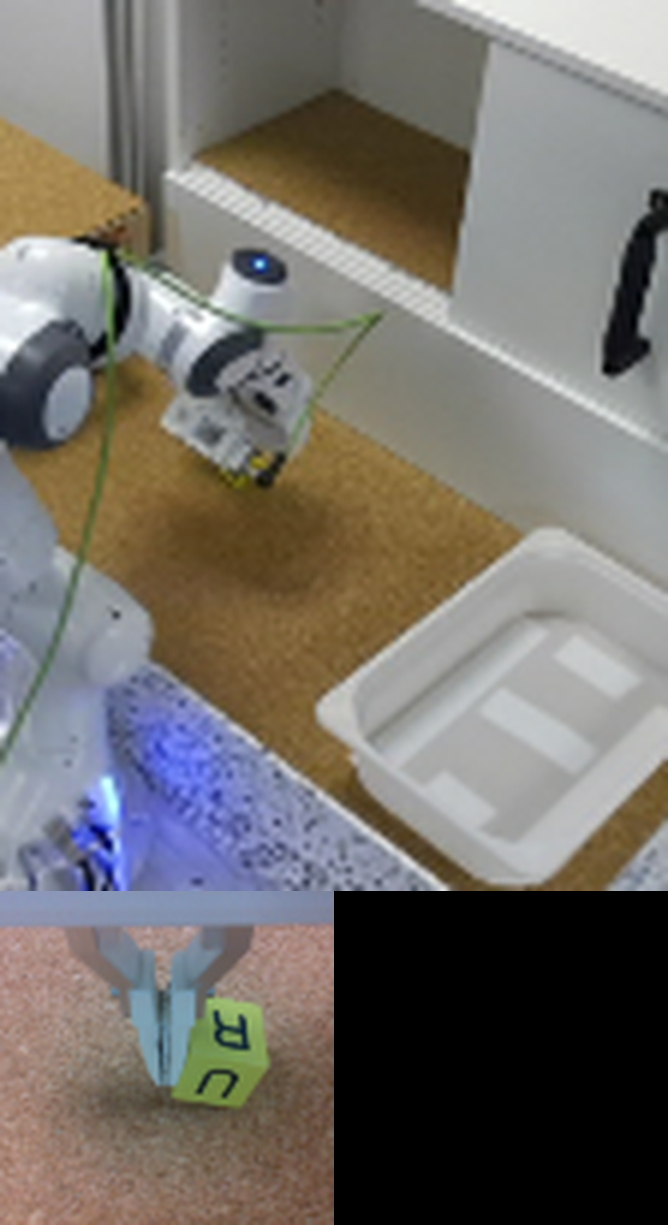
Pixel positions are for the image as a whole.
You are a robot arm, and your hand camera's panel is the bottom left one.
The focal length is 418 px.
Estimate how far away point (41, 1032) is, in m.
0.245
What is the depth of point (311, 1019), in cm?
21.9
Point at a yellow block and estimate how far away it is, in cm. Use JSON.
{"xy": [216, 1056], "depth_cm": 16.6}
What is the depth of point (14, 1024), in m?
0.252
